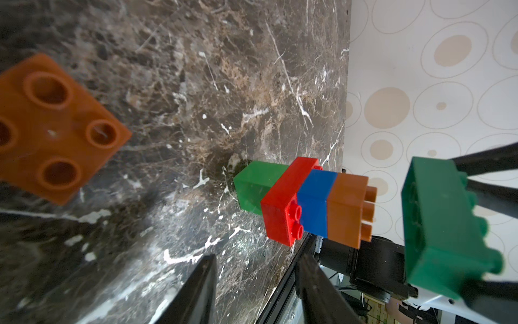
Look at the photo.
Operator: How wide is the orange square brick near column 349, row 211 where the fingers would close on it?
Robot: Probably around 2.7 centimetres.
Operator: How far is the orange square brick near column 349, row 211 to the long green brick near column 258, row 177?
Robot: Around 7.1 centimetres, point to point.
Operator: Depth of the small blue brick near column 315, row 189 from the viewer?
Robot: Approximately 12.2 centimetres.
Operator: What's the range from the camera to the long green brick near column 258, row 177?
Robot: It's 15.2 centimetres away.
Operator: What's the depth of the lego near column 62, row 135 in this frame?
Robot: Roughly 5.7 centimetres from the viewpoint.
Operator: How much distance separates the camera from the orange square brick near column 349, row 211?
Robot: The orange square brick near column 349, row 211 sits about 10.8 centimetres away.
